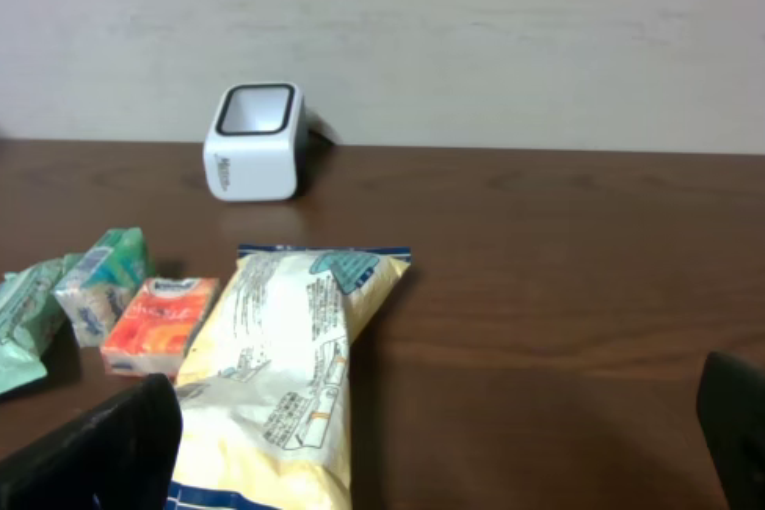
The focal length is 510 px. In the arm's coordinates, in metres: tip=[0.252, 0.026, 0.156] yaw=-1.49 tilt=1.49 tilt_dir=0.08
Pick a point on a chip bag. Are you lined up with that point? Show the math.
Chip bag: pixel (262, 378)
Spot straight below the gripper: below the image
Gap right in the image ~ -0.087 m
Gap up in the image ~ 0.123 m
Image right, in the arm's axes = (cos(yaw), sin(yaw)) = (cos(-1.49), sin(-1.49)) = (0.081, -0.997)
Image up, in the arm's axes = (-sin(yaw), cos(yaw)) = (0.997, 0.081)
Move = gap right * image right + gap up * image up = -0.087 * (0.081, -0.997) + 0.123 * (0.997, 0.081) = (0.116, 0.097) m
Target = tip + move = (0.252, 0.026) + (0.116, 0.097) = (0.368, 0.123) m
Length of the move = sqrt(0.116**2 + 0.097**2) = 0.151 m
Lined up (within 0.02 m)? 0.151 >= 0.02, so no
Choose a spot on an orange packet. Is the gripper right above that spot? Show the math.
Orange packet: pixel (143, 346)
Spot straight below the gripper: below the image
Gap right in the image ~ -0.173 m
Gap up in the image ~ 0.161 m
Image right, in the arm's axes = (cos(yaw), sin(yaw)) = (cos(-1.49), sin(-1.49)) = (0.081, -0.997)
Image up, in the arm's axes = (-sin(yaw), cos(yaw)) = (0.997, 0.081)
Move = gap right * image right + gap up * image up = -0.173 * (0.081, -0.997) + 0.161 * (0.997, 0.081) = (0.147, 0.186) m
Target = tip + move = (0.252, 0.026) + (0.147, 0.186) = (0.399, 0.212) m
Length of the move = sqrt(0.147**2 + 0.186**2) = 0.237 m
Lined up (within 0.02 m)? 0.237 >= 0.02, so no
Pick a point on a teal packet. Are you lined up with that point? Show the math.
Teal packet: pixel (97, 287)
Spot straight below the gripper: below the image
Gap right in the image ~ -0.214 m
Gap up in the image ~ 0.195 m
Image right, in the arm's axes = (cos(yaw), sin(yaw)) = (cos(-1.49), sin(-1.49)) = (0.081, -0.997)
Image up, in the arm's axes = (-sin(yaw), cos(yaw)) = (0.997, 0.081)
Move = gap right * image right + gap up * image up = -0.214 * (0.081, -0.997) + 0.195 * (0.997, 0.081) = (0.177, 0.229) m
Target = tip + move = (0.252, 0.026) + (0.177, 0.229) = (0.429, 0.255) m
Length of the move = sqrt(0.177**2 + 0.229**2) = 0.289 m
Lined up (within 0.02 m)? 0.289 >= 0.02, so no
